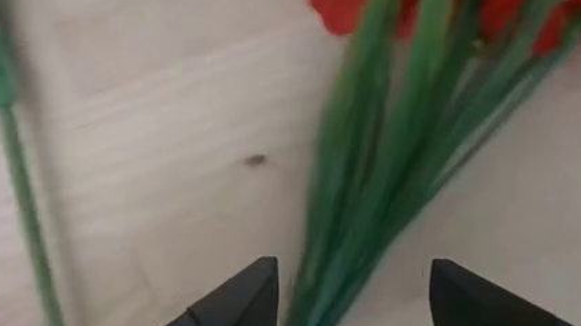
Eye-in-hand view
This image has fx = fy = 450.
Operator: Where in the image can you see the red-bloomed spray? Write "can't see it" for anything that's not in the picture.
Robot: (424, 113)
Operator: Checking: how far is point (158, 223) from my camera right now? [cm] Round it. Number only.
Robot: 13
